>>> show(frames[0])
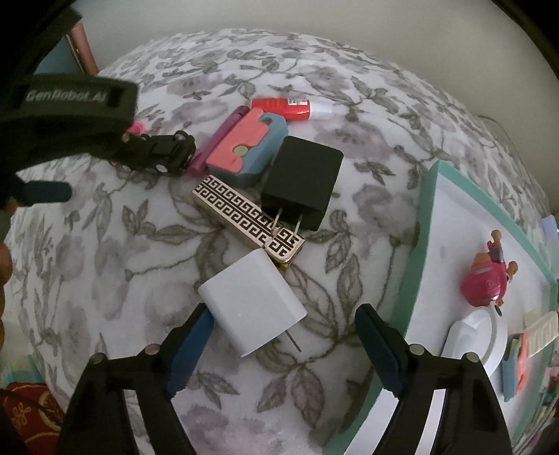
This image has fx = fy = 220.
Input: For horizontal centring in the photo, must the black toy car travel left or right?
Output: right
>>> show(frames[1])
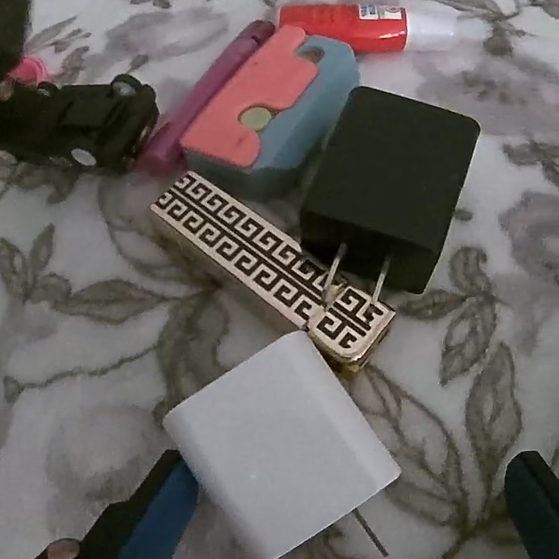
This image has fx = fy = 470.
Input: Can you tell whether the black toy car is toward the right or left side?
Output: left
